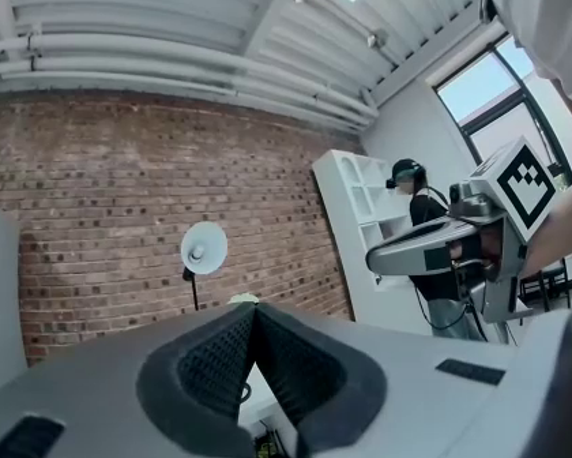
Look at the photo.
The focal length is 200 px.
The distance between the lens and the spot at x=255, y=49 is 1297 mm.
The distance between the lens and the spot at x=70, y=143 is 746 mm.
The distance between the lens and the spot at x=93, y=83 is 840 mm.
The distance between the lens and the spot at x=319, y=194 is 1903 mm.
